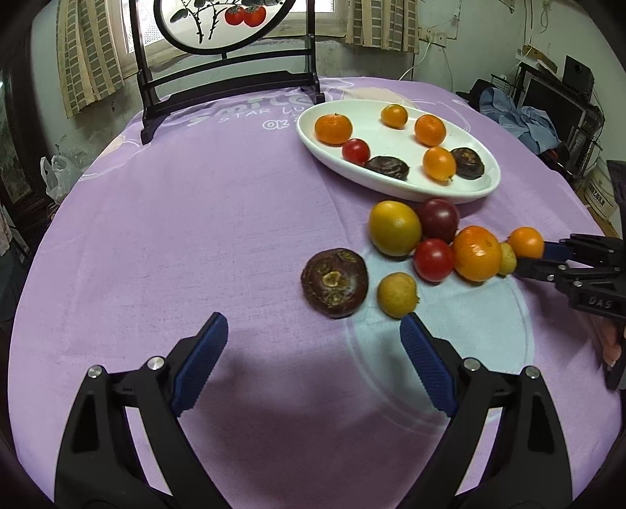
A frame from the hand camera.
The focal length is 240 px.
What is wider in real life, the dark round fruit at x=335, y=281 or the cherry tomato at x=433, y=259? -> the dark round fruit
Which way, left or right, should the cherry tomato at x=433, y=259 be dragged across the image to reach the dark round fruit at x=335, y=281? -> left
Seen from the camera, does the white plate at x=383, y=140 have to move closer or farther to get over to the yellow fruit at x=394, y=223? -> closer
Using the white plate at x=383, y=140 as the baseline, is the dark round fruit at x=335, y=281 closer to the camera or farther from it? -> closer
